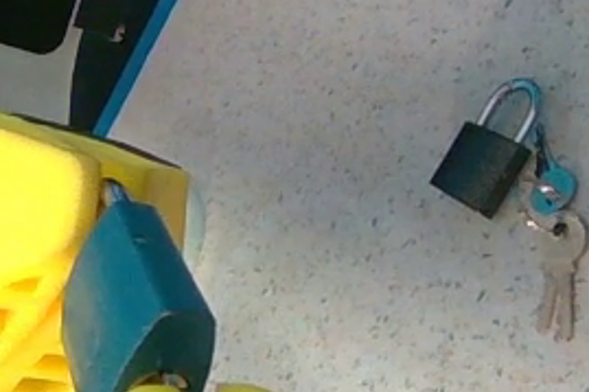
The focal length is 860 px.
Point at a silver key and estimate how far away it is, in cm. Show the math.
Position in the image: (563, 233)
Opposite edges: (556, 214), (569, 338)
Apparent size = sqrt((569 - 556)^2 + (338 - 214)^2) = 125 px
Actual size: about 4.0 cm
Depth = focal length * actual size / apparent size = 860 * 4.0 / 125 = 27.5 cm
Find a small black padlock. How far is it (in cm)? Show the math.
Position in the image: (484, 160)
Opposite edges: (461, 200), (533, 83)
Apparent size = sqrt((533 - 461)^2 + (200 - 83)^2) = 137 px
Actual size: about 5.0 cm
Depth = focal length * actual size / apparent size = 860 * 5.0 / 137 = 31.4 cm
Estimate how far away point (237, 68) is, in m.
0.546
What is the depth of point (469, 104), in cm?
34.1
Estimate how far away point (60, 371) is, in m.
0.152
